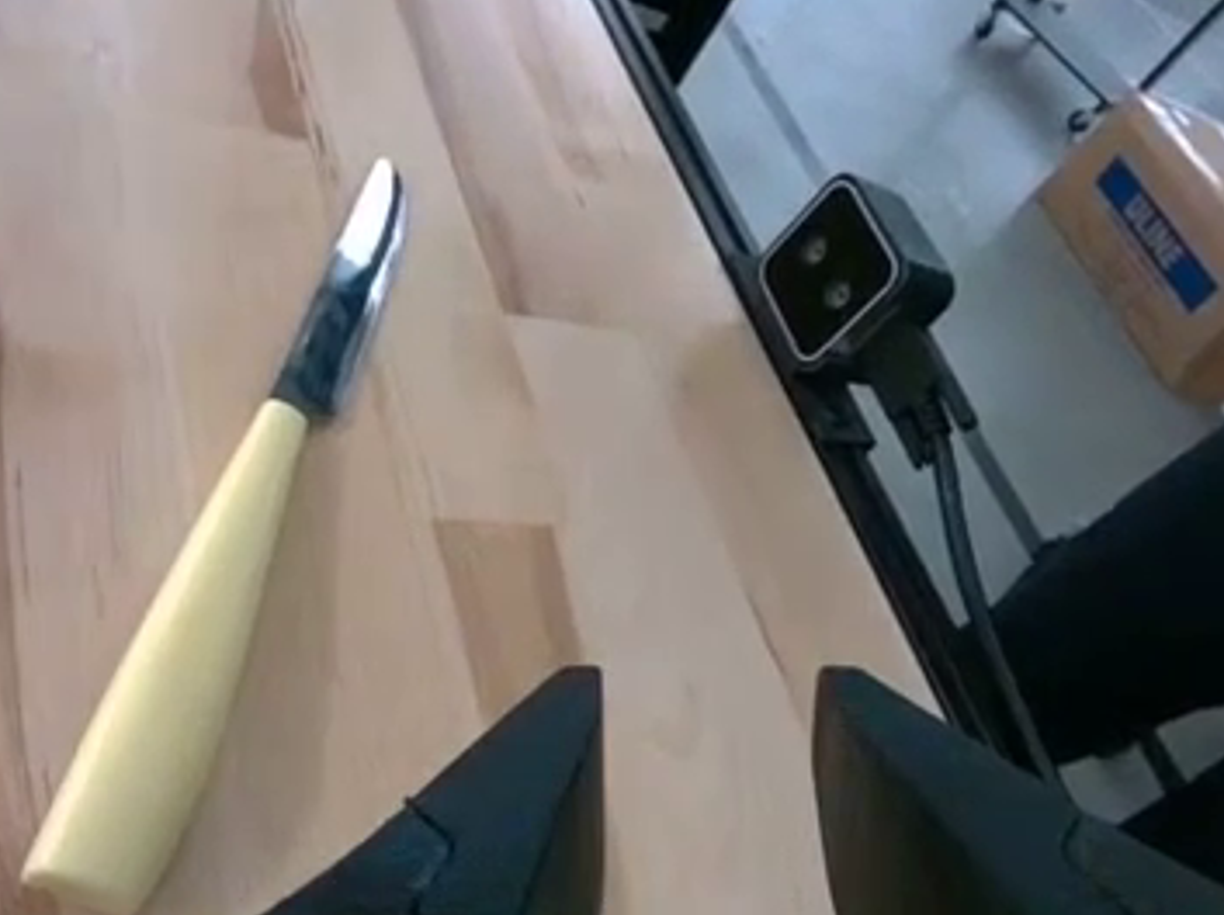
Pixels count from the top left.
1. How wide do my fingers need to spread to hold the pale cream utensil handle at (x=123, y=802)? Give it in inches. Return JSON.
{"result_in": 0.7}
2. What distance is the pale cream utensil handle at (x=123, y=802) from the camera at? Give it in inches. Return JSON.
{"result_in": 6.7}
